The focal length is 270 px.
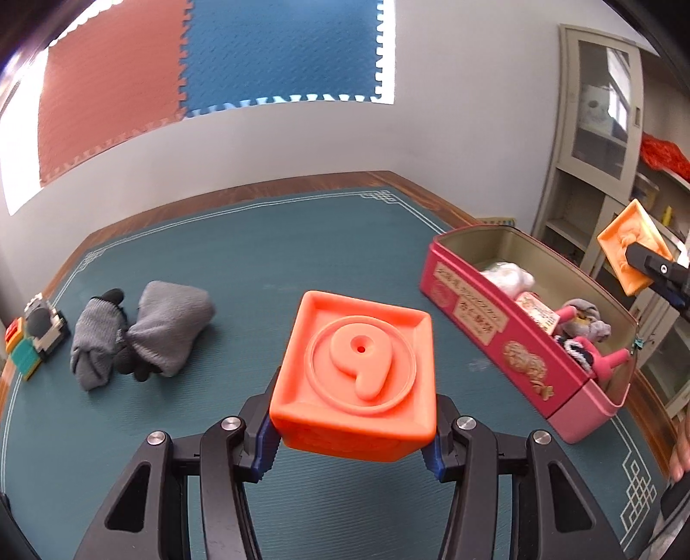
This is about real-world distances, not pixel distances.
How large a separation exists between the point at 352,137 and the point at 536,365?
734 millimetres

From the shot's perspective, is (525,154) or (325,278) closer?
(325,278)

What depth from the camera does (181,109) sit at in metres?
0.45

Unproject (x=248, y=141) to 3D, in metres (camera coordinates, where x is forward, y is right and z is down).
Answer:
(0.575, -0.269, -0.432)

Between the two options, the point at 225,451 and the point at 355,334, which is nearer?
the point at 225,451

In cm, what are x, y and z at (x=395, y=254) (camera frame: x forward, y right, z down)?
(34.6, 6.1, -6.5)

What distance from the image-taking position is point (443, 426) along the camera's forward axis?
0.07m

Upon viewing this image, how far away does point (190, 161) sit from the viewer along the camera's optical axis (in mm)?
545

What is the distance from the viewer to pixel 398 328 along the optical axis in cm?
9.9

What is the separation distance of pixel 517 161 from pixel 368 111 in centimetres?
72.4

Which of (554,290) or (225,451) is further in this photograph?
(554,290)

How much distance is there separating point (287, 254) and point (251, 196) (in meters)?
0.31

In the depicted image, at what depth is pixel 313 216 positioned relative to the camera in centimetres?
44.1

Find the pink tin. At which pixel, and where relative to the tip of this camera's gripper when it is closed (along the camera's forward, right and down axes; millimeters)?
[496,328], offset (73, 127, -13)

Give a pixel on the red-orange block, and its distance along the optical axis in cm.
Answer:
(353, 379), 8.4 cm

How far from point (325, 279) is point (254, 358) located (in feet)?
0.41

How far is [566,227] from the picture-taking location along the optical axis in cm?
109.3

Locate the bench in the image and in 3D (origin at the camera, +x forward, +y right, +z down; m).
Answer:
(258, 259), at (0.335, -0.119, -0.059)

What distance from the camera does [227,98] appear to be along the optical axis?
1.608 feet

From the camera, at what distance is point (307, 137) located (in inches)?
24.44
